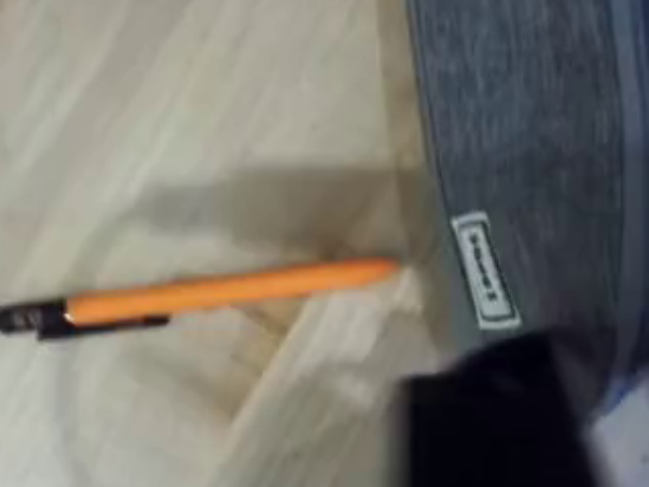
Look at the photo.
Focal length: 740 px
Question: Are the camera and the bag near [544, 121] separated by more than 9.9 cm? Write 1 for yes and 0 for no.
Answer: 1

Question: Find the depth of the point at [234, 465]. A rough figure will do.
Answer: about 27 cm

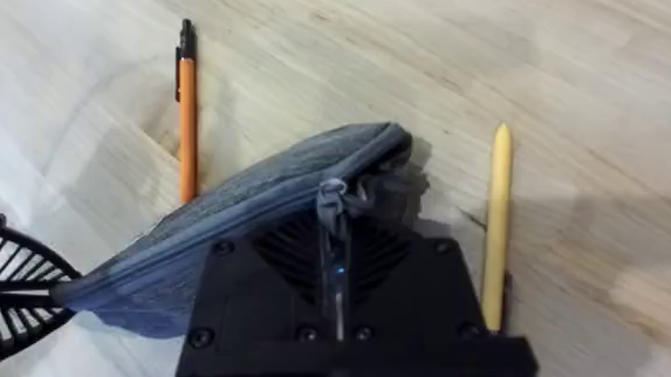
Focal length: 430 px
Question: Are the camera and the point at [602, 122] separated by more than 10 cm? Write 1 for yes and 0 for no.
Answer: 1

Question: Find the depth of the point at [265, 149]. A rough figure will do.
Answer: about 30 cm

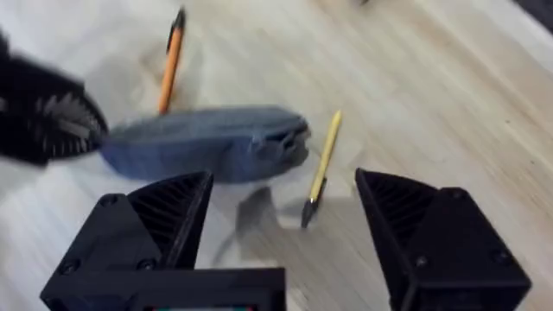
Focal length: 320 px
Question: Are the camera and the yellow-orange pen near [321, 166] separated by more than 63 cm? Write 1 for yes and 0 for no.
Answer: 0

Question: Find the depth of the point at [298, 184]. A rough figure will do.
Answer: about 38 cm

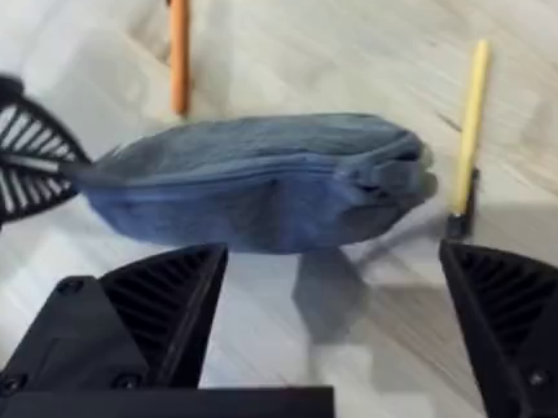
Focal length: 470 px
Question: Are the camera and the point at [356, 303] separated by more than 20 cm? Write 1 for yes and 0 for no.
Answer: 1

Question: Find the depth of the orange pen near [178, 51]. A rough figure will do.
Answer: about 36 cm

